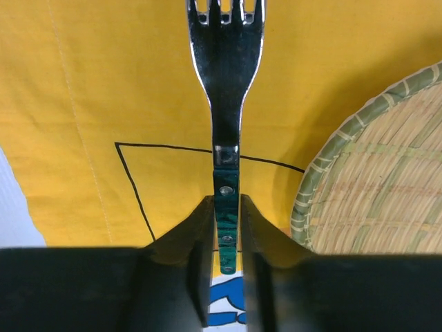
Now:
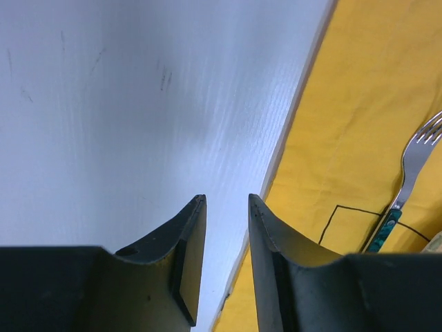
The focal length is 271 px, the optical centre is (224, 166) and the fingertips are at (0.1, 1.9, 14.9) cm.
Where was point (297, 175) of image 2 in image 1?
[12, 104]
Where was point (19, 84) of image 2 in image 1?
out of view
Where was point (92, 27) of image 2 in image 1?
out of view
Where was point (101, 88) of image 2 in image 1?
out of view
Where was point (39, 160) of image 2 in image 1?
out of view
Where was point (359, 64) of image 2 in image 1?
out of view
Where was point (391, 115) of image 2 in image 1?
out of view
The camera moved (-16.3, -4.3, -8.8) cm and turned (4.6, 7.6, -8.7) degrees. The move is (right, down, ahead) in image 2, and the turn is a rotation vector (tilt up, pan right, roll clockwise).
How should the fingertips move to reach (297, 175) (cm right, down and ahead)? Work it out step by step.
In image 1: (12, 104)
Lens distortion: small
Corrected for the turn = (12, 104) rotated by (-4.6, -7.6, 8.7) degrees = (-35, 83)
Parallax in x = -35 - 297 = -332 px
Pixels from centre = -35 - 224 = -259 px
Depth = (focal length * move right - pixels from centre * move ahead) / parallax = (271 * (-16.3) - (-259) * (-8.8)) / (-332) = (-4417.3 - 2279.2) / (-332) = -6696.5 / (-332) = 20.2 cm
Right of the camera = (x - centre x) * depth / focal length = (297 - 224) * 20.2 / 271 = 5.4 cm
Down from the camera = (y - centre y) * depth / focal length = (175 - 166) * 20.2 / 271 = 0.7 cm
Offset = (right, down, depth) - fingertips = (5.4, 0.7, 20.2) - (0.1, 1.9, 14.9) = (5.3, -1.2, 5.3) cm
Would closing now pinch that exact spot? no
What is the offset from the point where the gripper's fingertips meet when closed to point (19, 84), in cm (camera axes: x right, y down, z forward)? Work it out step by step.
In image 1: out of view, so can't triangulate
Depth: about 14.9 cm
Right of the camera: about -11.4 cm
Down from the camera: about -4.6 cm
Offset = (right, down, depth) - fingertips = (-11.4, -4.6, 14.9) - (0.1, 1.9, 14.9) = (-11.5, -6.5, 0.0) cm
Would closing now pinch that exact spot? no
